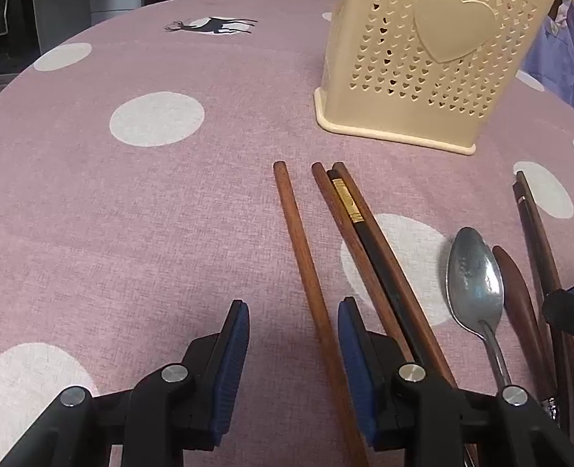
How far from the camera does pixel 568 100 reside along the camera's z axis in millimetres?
704

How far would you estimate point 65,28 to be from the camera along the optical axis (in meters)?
0.624

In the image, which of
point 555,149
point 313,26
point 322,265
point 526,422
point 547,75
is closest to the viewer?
point 526,422

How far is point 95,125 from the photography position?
8.42 inches

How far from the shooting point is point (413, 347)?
143 mm

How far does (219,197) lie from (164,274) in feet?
0.180

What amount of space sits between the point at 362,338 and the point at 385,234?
0.330ft

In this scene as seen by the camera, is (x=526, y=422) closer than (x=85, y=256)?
Yes

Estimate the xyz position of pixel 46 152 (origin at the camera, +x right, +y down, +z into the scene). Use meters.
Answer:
(-0.166, -0.054, 0.193)

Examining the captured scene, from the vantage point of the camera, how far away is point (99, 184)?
181mm

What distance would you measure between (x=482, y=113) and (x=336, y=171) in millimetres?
128

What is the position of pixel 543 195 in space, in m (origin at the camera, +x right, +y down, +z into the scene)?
(0.217, -0.030, 0.234)

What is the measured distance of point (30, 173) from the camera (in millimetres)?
179

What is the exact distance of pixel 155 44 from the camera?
308 millimetres

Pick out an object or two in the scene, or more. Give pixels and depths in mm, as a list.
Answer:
- metal spoon (473, 282): 151 mm
- cream perforated utensil holder (428, 48): 180 mm
- wooden spoon (516, 299): 156 mm

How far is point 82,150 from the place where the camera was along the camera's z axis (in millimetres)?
198

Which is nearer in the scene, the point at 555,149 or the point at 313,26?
the point at 555,149

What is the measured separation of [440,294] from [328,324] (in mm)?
64
